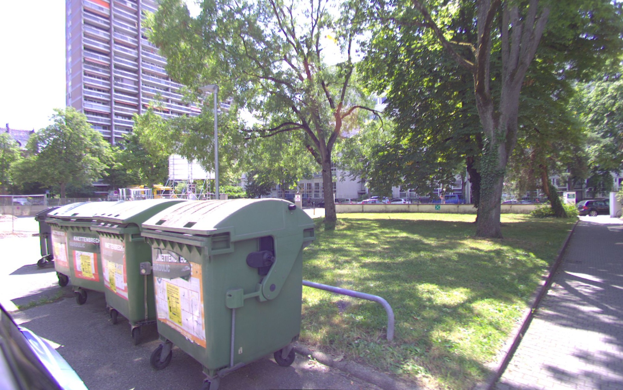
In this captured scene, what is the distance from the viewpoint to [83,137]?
40.4m

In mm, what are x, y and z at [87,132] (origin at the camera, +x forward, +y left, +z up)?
(42719, 28987, 7832)

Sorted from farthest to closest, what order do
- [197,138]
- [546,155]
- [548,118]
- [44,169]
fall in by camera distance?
[44,169] > [546,155] > [548,118] > [197,138]

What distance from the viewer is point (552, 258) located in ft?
22.5

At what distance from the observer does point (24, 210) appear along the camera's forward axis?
37.0 metres

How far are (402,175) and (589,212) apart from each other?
70.9 feet

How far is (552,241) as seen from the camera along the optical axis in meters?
8.94

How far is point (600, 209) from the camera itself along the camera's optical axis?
1059 inches

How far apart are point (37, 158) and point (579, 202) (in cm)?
5356

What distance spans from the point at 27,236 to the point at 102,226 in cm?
1673

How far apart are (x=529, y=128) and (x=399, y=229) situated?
20.4ft

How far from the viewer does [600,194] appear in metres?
47.8

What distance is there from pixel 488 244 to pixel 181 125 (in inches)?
413

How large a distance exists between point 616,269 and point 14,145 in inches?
2374

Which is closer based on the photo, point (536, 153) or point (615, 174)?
point (536, 153)

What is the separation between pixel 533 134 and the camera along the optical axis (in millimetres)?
12563

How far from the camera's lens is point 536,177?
64.3 ft

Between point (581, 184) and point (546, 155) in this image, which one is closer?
point (546, 155)

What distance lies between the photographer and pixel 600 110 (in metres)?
27.0

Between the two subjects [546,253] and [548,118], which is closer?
[546,253]

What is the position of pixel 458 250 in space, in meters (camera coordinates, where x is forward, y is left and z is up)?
(7.62, -3.57, -1.28)

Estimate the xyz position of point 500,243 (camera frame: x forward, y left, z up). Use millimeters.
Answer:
(8177, -4906, -1217)

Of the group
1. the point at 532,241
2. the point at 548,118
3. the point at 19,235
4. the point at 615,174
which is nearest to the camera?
the point at 532,241
